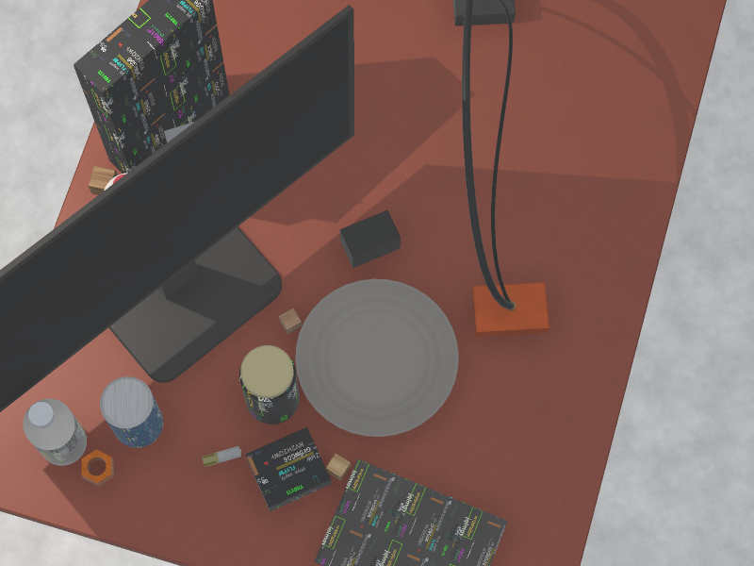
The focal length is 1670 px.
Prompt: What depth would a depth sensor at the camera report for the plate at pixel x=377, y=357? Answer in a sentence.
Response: The plate at pixel x=377, y=357 has a depth from the camera of 2.21 meters.

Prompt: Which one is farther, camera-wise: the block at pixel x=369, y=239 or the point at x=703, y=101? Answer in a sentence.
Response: Of the block at pixel x=369, y=239 and the point at x=703, y=101, the more remote from the camera is the point at x=703, y=101.

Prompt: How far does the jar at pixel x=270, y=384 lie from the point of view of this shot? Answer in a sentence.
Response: Relative to the camera, the jar at pixel x=270, y=384 sits at a depth of 2.05 meters.

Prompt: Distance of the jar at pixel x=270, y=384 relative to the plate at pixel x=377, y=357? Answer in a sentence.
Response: The Euclidean distance from the plate at pixel x=377, y=357 to the jar at pixel x=270, y=384 measures 0.21 meters.

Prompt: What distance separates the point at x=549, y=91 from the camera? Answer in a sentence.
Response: The camera sees the point at x=549, y=91 at a depth of 2.34 meters.

